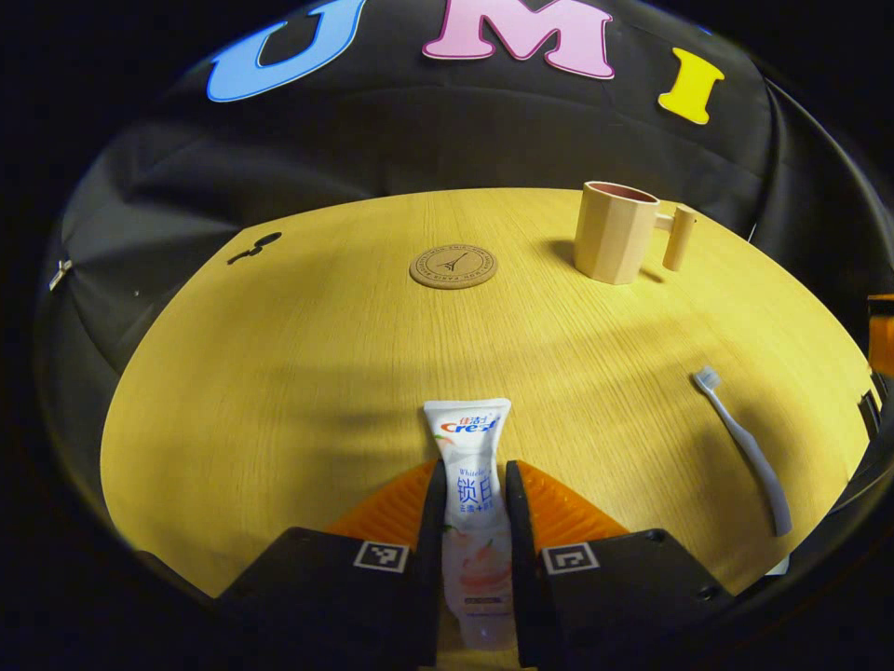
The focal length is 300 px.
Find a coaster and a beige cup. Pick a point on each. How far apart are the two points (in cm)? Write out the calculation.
Coaster: at (454, 267), depth ≈ 30.5 cm
Beige cup: at (619, 215), depth ≈ 22.6 cm
Offset in the image plane ≈ 15.8 cm
Depth offset = 30.5 - 22.6 = 7.9 cm
Total distance = sqrt(offset in the image plane^2 + depth offset^2) = sqrt(15.8^2 + 7.9^2) = 17.7 cm
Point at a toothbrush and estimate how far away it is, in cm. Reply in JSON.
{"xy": [707, 378], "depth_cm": 18.1}
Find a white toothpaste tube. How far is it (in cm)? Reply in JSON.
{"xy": [467, 420], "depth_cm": 16.0}
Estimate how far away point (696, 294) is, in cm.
28.1
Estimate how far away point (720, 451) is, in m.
0.142
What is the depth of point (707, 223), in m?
0.515
